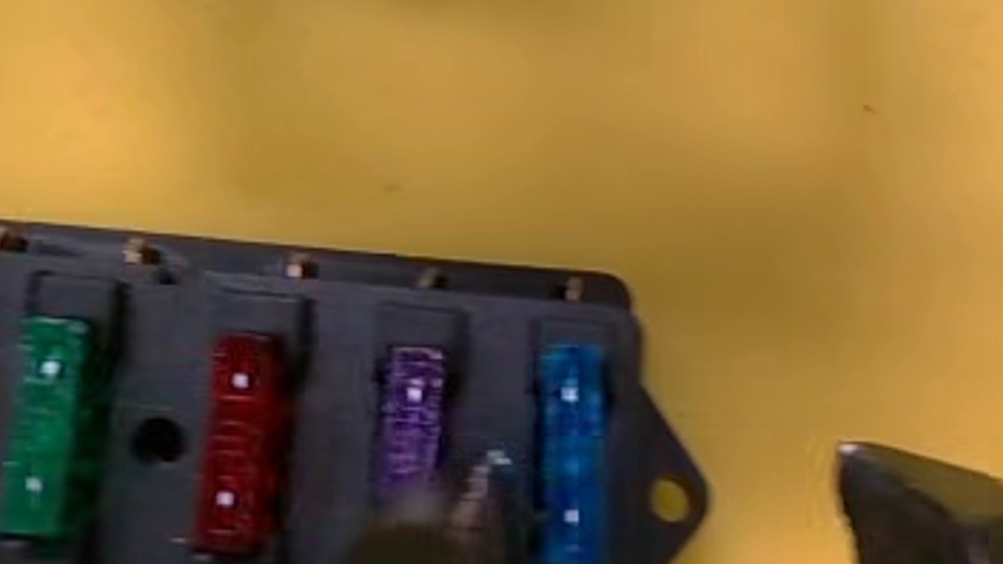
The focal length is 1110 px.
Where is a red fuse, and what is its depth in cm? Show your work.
Location: (246, 440)
Endpoints: (234, 555), (256, 337)
Apparent size = sqrt((256 - 234)^2 + (555 - 337)^2) = 219 px
True size ≈ 2.1 cm
Depth = focal length * true size / apparent size = 1110 * 2.1 / 219 = 10.6 cm
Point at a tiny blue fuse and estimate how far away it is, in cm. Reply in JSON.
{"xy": [568, 363], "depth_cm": 11.3}
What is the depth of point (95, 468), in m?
0.109
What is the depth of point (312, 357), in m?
0.114
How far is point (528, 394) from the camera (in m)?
0.114
